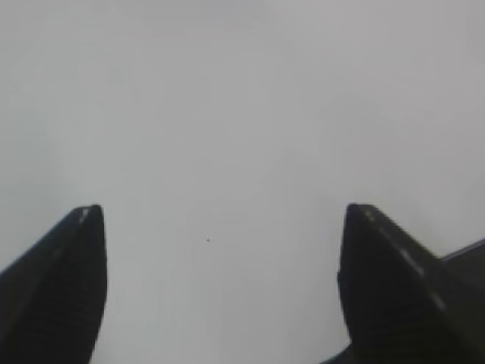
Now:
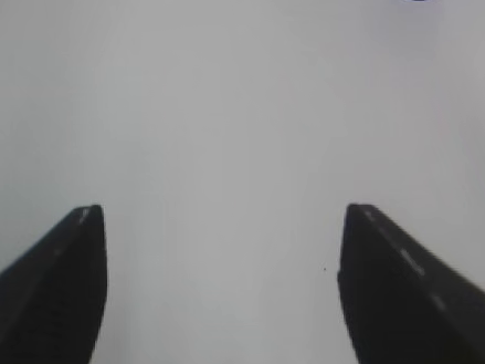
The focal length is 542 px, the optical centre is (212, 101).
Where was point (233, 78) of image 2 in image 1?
[71, 78]
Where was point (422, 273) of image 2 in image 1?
on the gripper
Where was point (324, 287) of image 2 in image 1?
[216, 262]
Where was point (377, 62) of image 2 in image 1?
[210, 23]
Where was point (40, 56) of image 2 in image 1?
out of view
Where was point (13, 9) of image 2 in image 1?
out of view
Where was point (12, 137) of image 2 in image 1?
out of view
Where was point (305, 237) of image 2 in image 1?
[186, 219]
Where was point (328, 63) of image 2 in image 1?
[164, 36]
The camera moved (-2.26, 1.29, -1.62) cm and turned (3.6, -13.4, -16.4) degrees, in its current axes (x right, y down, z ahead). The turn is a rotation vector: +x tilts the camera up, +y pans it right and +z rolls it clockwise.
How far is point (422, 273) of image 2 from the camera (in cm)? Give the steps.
Same point in image 1: it moves with the camera, so can't triangulate
Depth by eye ≈ 8.7 cm
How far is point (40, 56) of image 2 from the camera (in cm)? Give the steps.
Same point in image 1: out of view, so can't triangulate
Depth by eye ≈ 50.7 cm
